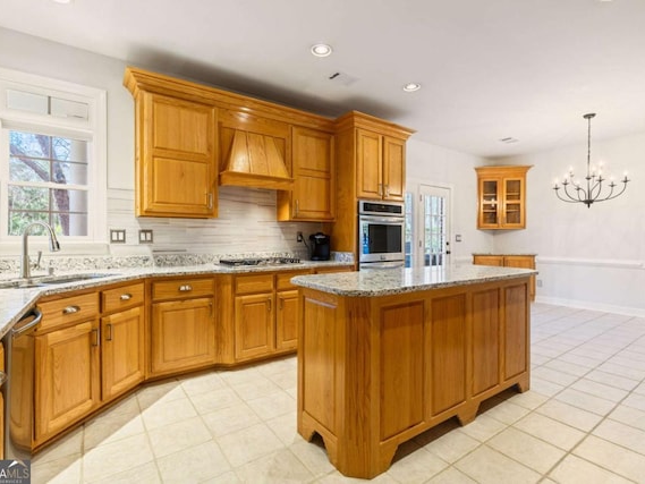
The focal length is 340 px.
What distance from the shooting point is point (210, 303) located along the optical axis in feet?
9.34

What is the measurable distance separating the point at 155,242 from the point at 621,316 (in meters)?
6.26

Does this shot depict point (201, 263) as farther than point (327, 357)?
Yes

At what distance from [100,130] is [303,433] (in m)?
2.82

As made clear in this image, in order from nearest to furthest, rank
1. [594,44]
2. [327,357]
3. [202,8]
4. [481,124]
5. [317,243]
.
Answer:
[327,357] < [202,8] < [594,44] < [317,243] < [481,124]

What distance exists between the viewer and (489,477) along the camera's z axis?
1.66 m

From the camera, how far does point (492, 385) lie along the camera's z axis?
231 cm

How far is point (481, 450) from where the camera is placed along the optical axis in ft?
6.17

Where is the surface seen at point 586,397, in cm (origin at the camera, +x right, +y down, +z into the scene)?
(193, 114, 249)

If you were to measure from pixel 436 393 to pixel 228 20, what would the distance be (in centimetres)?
282

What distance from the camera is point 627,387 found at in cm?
266

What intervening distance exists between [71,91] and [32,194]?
0.88 metres

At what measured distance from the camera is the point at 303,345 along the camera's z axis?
200cm

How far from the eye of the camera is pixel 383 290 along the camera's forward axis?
165 cm

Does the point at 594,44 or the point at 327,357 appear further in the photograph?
the point at 594,44

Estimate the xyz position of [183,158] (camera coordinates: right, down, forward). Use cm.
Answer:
(-121, -73, 293)

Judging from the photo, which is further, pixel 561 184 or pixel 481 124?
pixel 561 184

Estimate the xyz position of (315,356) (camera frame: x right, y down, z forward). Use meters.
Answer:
(-0.04, 0.64, 1.89)

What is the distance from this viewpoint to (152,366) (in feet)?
8.59

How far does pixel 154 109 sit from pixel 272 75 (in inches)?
43.7

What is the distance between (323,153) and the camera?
3826 mm

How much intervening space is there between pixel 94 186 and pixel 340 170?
237 cm

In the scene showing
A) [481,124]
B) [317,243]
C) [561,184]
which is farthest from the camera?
[561,184]
